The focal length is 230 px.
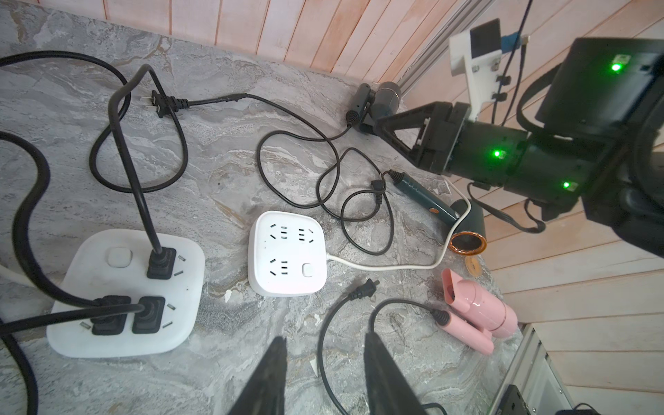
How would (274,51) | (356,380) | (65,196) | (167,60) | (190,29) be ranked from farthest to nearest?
1. (274,51)
2. (190,29)
3. (167,60)
4. (356,380)
5. (65,196)

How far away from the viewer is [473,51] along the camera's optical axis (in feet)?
0.75

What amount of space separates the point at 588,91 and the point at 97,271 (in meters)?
0.40

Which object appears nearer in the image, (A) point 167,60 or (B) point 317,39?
(A) point 167,60

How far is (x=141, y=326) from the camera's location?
182 millimetres

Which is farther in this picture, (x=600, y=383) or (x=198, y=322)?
(x=600, y=383)

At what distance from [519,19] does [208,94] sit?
2.211 feet

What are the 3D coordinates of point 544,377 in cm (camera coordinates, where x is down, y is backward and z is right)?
(35.6, -53.4, 50.4)

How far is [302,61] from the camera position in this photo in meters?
0.51

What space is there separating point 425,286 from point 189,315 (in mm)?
389

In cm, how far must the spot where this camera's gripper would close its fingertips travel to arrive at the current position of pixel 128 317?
18.6

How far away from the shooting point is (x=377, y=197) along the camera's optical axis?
1.484 ft

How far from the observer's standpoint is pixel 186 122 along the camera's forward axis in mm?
313

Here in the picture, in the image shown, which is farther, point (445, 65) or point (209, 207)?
point (445, 65)

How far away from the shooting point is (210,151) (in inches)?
12.38

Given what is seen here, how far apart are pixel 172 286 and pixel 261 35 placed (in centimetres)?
42.6

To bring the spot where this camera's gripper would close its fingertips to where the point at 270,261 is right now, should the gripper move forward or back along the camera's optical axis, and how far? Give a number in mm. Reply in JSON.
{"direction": "forward", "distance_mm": 173}

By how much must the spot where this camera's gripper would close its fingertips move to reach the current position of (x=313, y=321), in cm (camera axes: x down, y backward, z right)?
(8.1, -20.5, -1.6)

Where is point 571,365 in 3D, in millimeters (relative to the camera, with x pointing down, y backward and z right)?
(341, -555, 588)

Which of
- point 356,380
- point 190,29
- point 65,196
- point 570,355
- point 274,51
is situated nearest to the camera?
point 65,196

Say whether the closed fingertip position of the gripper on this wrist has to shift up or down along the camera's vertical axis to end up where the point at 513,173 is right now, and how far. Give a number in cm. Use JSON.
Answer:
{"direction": "up", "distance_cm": 8.4}

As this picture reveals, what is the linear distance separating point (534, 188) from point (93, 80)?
1.582 feet

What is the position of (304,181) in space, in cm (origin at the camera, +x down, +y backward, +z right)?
(-4.7, -38.1, -3.5)

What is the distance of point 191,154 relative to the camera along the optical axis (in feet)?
0.98

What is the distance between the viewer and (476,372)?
423 mm

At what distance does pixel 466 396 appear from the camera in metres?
0.39

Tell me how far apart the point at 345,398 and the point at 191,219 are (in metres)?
0.27
